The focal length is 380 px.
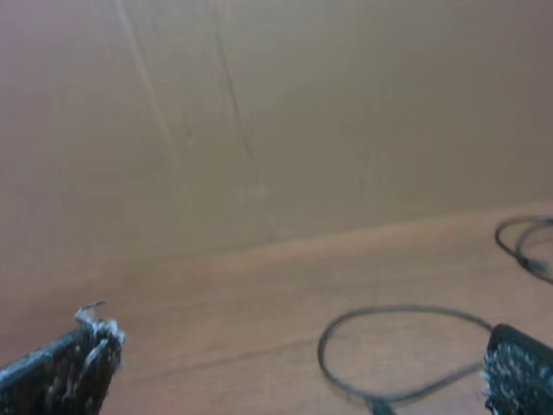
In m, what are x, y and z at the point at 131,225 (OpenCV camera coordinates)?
(-0.279, 0.035, 0.751)

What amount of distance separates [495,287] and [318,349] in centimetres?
23.1

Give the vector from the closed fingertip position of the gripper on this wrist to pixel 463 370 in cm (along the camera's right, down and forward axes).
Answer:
(17.7, 12.6, 25.8)

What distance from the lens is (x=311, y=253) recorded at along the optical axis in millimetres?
635

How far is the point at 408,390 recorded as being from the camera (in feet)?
1.161

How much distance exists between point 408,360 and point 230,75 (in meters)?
0.474

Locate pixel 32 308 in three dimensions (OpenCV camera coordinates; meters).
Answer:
(-0.457, 0.190, 0.739)

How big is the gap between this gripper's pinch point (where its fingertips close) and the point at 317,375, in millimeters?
343

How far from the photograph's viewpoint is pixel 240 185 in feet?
2.211

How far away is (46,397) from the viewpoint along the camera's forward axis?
0.072 meters

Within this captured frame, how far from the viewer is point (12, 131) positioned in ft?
2.324

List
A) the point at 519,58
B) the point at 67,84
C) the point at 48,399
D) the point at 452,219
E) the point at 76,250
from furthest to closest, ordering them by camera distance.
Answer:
the point at 76,250, the point at 67,84, the point at 452,219, the point at 519,58, the point at 48,399

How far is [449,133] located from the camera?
569mm

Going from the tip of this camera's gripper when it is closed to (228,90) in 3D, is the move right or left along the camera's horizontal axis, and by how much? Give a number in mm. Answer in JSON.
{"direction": "left", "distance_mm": 83}

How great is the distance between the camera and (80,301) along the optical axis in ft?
2.326

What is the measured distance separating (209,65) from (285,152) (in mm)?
182

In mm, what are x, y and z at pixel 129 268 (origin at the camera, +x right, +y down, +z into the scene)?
(-296, 123, 785)

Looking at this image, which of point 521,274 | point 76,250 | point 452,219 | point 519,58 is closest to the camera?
point 521,274

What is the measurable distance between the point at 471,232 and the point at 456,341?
0.230 metres

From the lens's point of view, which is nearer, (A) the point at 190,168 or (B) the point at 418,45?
(B) the point at 418,45

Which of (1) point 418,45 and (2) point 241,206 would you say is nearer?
(1) point 418,45

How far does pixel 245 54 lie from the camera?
0.577 m

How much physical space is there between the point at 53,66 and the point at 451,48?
63.0cm

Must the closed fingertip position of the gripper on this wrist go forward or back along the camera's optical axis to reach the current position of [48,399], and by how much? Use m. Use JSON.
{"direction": "back", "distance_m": 0.022}

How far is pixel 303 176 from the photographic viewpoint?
0.646 meters

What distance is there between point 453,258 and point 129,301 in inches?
20.94

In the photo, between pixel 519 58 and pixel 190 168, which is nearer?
pixel 519 58
